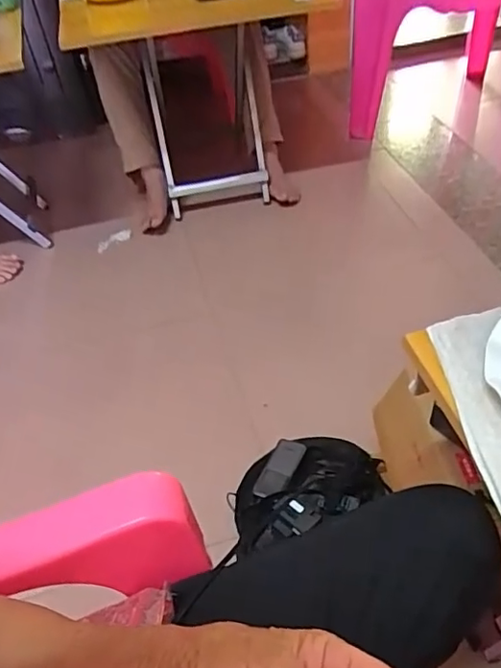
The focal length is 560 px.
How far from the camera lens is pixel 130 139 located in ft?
6.361

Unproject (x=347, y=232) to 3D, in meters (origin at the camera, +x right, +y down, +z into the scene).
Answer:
(0.324, -0.312, 1.941)

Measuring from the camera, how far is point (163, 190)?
6.064 feet

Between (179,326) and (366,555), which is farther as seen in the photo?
(179,326)

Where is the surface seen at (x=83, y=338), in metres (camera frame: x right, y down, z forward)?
(-0.527, 0.032, 1.822)

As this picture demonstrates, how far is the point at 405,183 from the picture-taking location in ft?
6.205

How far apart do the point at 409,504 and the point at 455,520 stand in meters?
0.042

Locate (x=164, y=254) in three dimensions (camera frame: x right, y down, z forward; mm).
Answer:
(-256, -216, 1761)

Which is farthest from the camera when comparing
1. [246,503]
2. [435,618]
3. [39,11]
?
[39,11]

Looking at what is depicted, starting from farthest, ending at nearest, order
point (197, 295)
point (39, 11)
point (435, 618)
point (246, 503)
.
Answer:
point (39, 11), point (197, 295), point (246, 503), point (435, 618)

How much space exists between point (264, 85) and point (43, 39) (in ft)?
2.777

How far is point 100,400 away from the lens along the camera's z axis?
5.977 feet

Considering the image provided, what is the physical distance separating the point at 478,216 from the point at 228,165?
91.0 centimetres

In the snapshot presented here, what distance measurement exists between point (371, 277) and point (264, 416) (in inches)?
22.38

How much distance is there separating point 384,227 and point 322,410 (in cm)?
61.7

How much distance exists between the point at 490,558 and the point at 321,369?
1410 mm

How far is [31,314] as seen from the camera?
1801 mm

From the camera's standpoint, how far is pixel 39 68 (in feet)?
7.512

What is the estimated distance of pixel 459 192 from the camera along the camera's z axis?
6.102 feet

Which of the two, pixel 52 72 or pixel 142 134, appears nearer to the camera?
pixel 142 134

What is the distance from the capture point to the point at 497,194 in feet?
5.800

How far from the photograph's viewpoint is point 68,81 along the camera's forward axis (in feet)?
7.693
